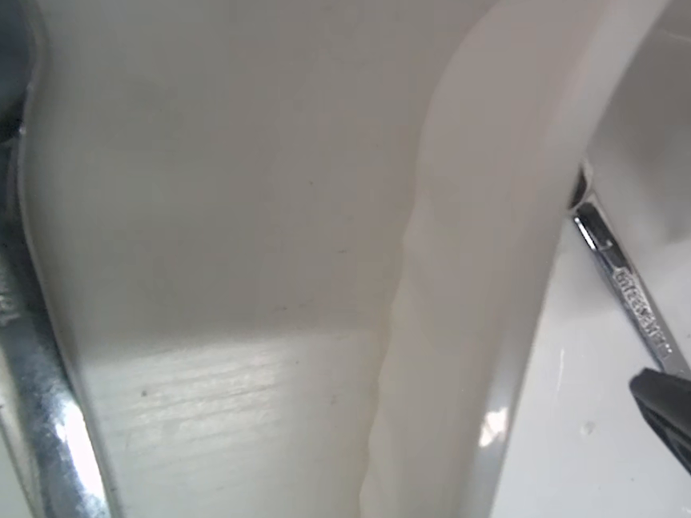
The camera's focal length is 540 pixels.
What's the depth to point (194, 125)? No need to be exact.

It's 0.11 meters away.

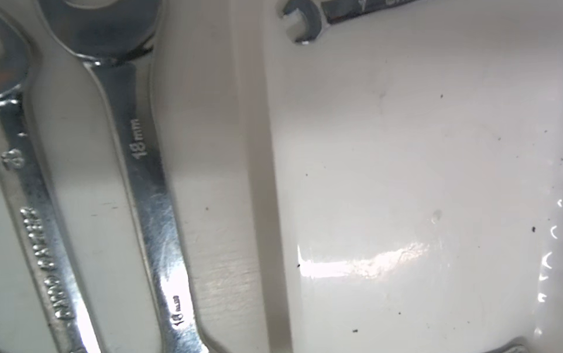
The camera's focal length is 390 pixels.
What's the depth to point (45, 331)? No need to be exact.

It's 0.16 meters away.

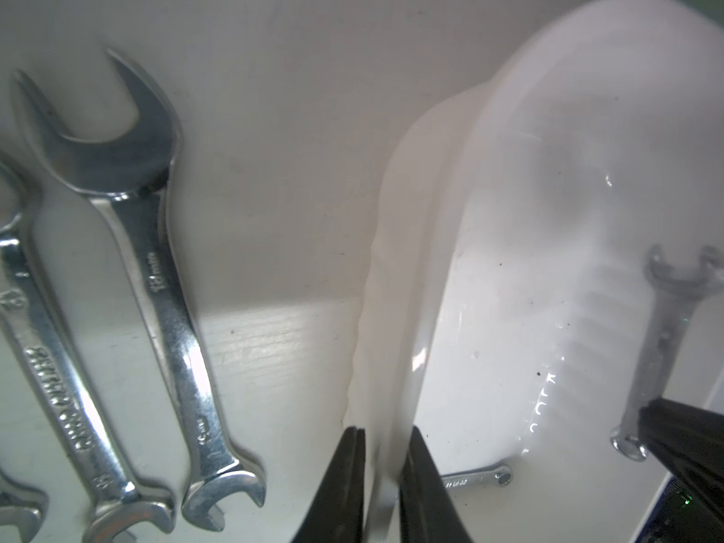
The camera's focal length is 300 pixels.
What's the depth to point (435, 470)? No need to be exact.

It's 0.07 meters away.

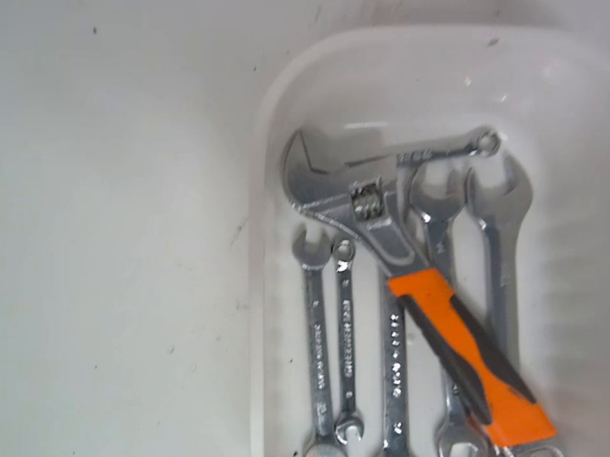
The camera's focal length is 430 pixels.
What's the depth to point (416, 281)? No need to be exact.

It's 0.22 meters away.

